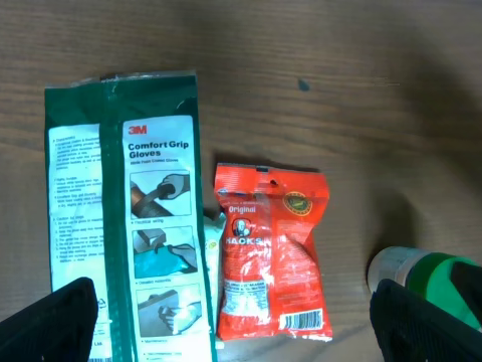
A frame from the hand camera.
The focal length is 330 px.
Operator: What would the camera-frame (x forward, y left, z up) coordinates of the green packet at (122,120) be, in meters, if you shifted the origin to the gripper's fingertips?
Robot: (0.187, 0.095, 0.087)
